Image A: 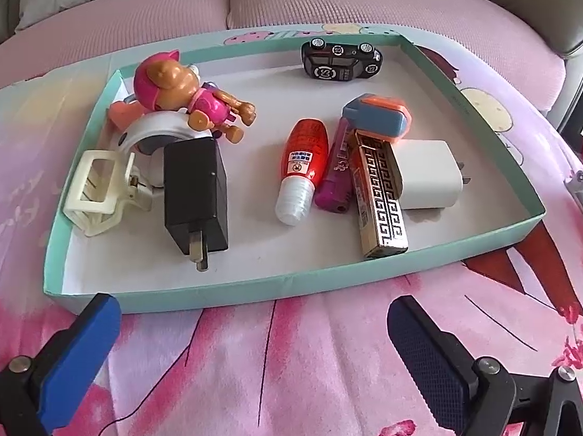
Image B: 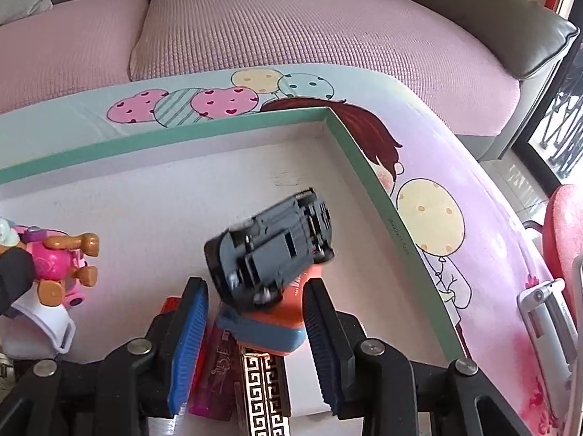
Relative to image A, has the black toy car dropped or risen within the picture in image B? Dropped.
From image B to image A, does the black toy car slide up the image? Yes.
